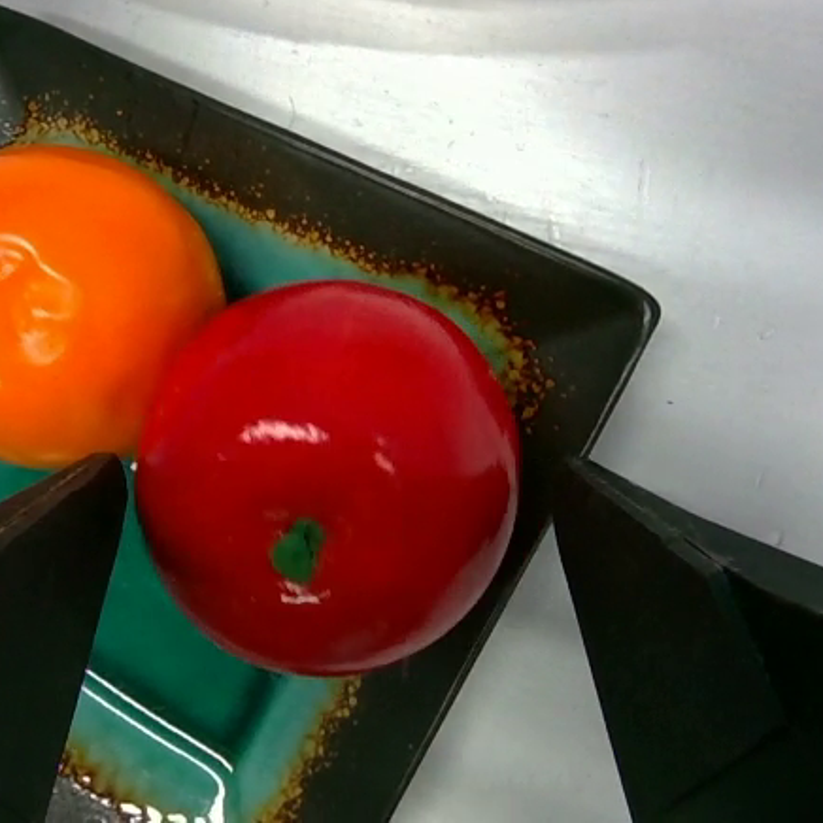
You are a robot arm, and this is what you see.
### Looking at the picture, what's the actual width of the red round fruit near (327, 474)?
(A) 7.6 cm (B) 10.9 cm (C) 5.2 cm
A

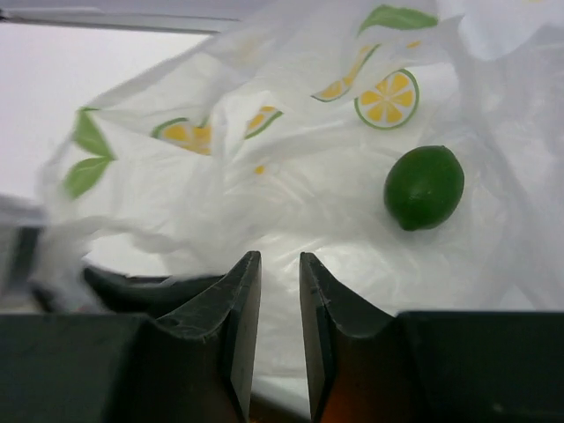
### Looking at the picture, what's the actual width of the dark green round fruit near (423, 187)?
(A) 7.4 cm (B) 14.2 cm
A

